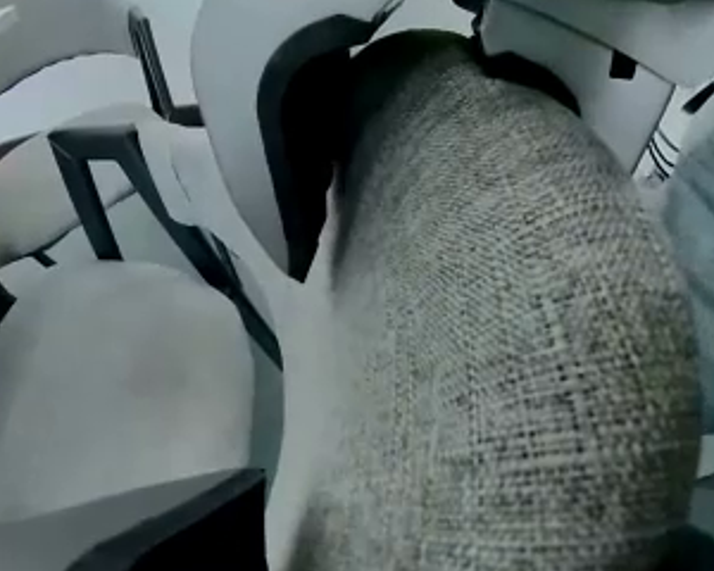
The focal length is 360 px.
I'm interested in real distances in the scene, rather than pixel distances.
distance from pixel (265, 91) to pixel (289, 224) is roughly 1.8 inches
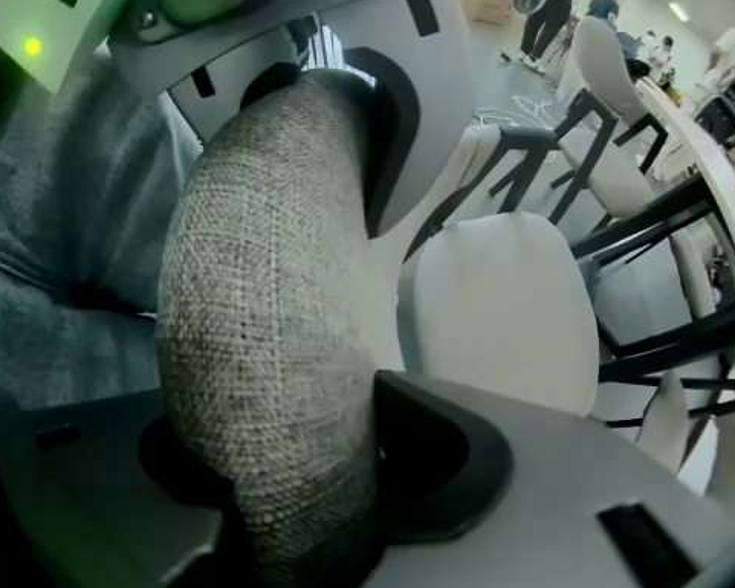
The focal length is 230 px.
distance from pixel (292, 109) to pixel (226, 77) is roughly 1.0 inches
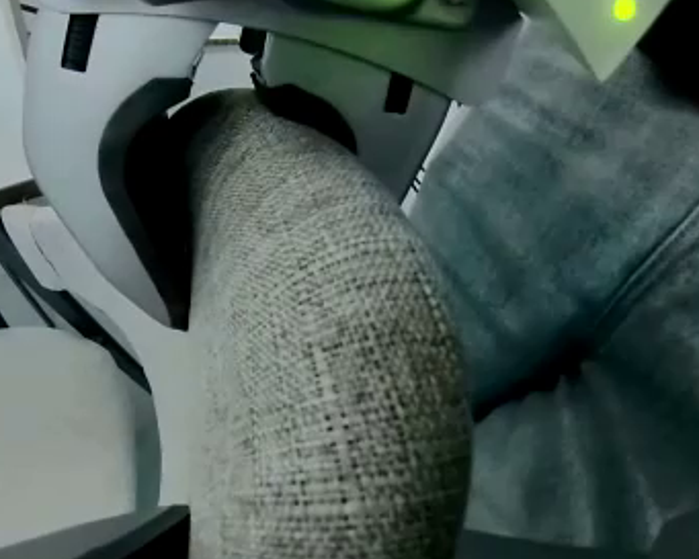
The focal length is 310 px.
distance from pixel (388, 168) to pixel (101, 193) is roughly 2.9 inches
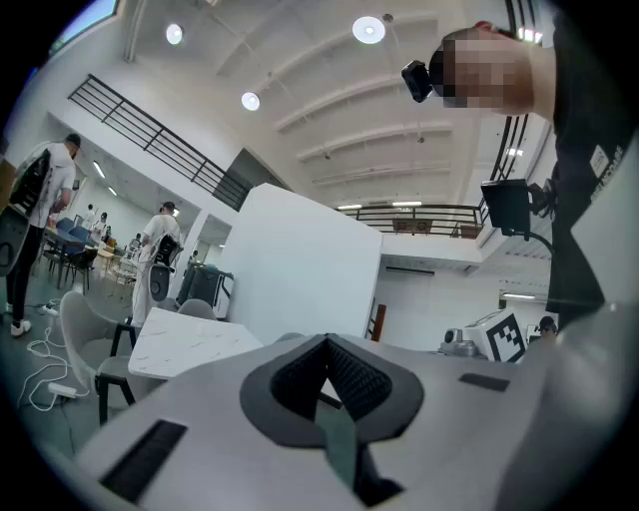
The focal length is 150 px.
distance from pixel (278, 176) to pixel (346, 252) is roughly 167.5 inches
